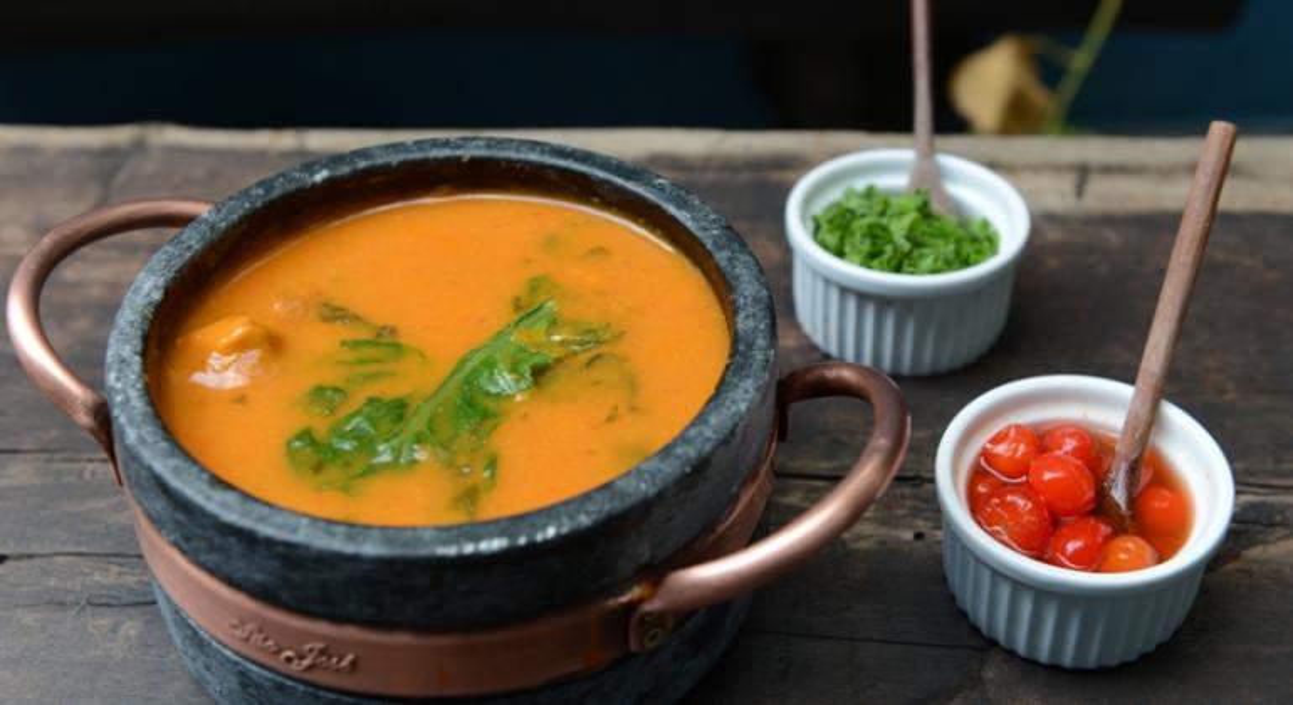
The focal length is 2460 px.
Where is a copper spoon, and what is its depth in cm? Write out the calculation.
Position in the image: (1167, 323)
Edges: (1114, 521), (1224, 125)
Apparent size = sqrt((1224 - 1114)^2 + (521 - 125)^2) = 411 px
Real size: about 12.0 cm
Depth = focal length * real size / apparent size = 2460 * 12.0 / 411 = 71.8 cm
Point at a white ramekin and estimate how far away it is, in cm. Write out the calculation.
Position in the image: (1063, 593)
Edges: (1043, 378), (1100, 663)
Apparent size = sqrt((1100 - 1043)^2 + (663 - 378)^2) = 291 px
Real size: about 8.5 cm
Depth = focal length * real size / apparent size = 2460 * 8.5 / 291 = 71.9 cm
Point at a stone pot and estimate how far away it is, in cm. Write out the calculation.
Position in the image: (459, 581)
Edges: (29, 373), (848, 521)
Apparent size = sqrt((848 - 29)^2 + (521 - 373)^2) = 832 px
Real size: about 22.0 cm
Depth = focal length * real size / apparent size = 2460 * 22.0 / 832 = 65.0 cm
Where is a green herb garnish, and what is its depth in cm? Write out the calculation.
Position in the image: (449, 410)
Edges: (318, 480), (607, 326)
Apparent size = sqrt((607 - 318)^2 + (480 - 326)^2) = 327 px
Real size: about 9.0 cm
Depth = focal length * real size / apparent size = 2460 * 9.0 / 327 = 67.7 cm
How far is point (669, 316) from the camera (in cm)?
71.8
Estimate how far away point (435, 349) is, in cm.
71.3
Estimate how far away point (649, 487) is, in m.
0.636
